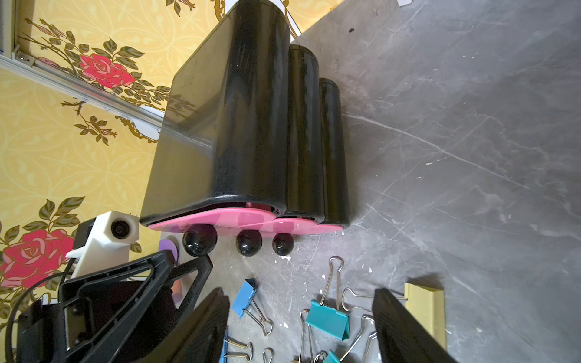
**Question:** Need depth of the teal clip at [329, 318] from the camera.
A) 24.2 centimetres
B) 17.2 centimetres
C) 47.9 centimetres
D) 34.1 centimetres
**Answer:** A)

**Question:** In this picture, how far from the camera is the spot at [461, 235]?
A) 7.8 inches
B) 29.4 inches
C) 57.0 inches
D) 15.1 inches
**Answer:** A)

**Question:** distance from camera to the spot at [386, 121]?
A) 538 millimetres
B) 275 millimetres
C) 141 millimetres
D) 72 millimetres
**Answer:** B)

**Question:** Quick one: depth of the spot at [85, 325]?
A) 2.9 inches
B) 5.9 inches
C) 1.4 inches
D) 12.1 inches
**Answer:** B)

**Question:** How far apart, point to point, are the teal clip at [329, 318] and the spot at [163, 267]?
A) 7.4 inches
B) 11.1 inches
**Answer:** A)

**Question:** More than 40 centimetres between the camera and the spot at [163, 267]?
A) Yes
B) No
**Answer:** B)

